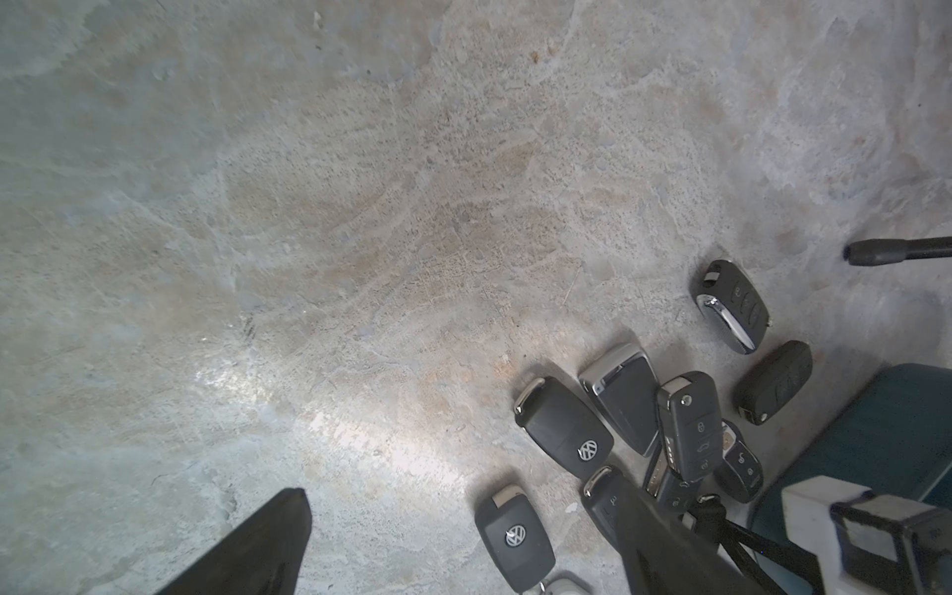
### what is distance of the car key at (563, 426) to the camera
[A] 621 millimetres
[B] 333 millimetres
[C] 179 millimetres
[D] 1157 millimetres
C

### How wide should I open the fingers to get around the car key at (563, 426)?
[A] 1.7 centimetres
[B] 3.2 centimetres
B

